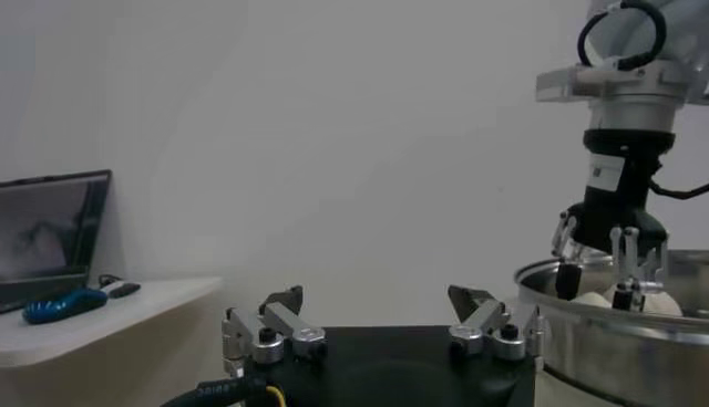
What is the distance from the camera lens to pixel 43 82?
76.6cm

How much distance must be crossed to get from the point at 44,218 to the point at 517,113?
3.089 feet

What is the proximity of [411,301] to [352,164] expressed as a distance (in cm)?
27.4

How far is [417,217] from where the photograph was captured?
0.661m

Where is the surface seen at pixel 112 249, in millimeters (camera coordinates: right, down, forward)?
(-508, 88, 746)

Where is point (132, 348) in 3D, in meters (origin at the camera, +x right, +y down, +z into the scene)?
(-0.464, 0.292, 0.741)

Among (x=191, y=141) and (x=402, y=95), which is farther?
(x=191, y=141)

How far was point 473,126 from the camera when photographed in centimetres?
64.5

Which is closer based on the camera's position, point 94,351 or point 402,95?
point 402,95

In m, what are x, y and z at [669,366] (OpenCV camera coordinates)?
(0.216, 0.111, 0.250)

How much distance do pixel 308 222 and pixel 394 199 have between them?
0.168 metres

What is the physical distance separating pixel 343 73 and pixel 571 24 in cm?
40.2

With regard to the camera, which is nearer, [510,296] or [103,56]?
[510,296]

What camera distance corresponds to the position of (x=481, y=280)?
0.649 m

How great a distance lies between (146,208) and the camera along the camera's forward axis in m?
0.735

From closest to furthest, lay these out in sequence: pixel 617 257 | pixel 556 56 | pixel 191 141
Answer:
1. pixel 617 257
2. pixel 556 56
3. pixel 191 141

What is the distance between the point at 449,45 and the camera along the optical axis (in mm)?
649

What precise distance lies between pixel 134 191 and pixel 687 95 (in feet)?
2.813

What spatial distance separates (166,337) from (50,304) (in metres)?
0.308

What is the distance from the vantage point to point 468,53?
2.114 ft

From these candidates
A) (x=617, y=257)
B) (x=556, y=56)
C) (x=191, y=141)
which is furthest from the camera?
(x=191, y=141)

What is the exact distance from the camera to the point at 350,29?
67.4 centimetres

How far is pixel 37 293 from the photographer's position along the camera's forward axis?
650 mm
